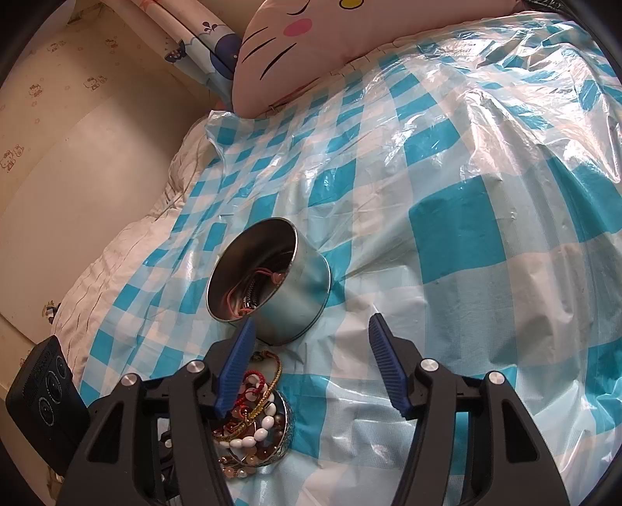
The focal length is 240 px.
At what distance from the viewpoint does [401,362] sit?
8.0cm

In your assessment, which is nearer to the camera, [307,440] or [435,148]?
[307,440]

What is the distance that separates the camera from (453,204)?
0.124 m

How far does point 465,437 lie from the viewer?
0.070 meters

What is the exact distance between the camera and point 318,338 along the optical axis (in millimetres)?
164

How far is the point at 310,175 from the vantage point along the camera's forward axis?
0.282 m

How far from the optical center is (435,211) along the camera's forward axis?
133 mm

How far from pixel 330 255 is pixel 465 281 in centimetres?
11.6

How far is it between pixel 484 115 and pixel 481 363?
185 mm

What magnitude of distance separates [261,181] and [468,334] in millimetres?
388

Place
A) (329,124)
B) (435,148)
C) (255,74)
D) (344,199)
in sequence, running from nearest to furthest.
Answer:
(435,148), (344,199), (329,124), (255,74)

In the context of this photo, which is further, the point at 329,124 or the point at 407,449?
the point at 329,124

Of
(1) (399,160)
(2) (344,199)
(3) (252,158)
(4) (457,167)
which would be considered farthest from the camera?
(3) (252,158)

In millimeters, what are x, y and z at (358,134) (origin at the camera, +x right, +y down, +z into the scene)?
(61, -168, 280)

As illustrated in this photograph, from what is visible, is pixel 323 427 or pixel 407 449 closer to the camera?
pixel 407 449

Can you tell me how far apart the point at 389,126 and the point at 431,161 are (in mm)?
115

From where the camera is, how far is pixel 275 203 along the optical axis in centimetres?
29.3

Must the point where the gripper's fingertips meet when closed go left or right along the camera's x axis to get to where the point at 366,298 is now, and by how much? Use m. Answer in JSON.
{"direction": "right", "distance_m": 0.034}

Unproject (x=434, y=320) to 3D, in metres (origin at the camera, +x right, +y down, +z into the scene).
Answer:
(0.066, 0.032, 0.115)

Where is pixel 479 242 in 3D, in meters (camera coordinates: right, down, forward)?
(0.091, -0.010, 0.107)

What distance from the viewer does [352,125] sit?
318 millimetres

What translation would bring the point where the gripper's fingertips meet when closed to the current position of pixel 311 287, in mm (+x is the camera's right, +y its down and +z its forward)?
(-2, -18, 41)

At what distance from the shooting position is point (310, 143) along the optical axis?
369 mm

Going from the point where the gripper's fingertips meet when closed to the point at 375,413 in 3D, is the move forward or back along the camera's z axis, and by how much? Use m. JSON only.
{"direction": "back", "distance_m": 0.020}

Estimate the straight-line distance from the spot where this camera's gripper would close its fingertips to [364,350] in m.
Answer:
0.036

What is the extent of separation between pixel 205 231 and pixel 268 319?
0.300m

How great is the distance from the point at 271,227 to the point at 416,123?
0.190 m
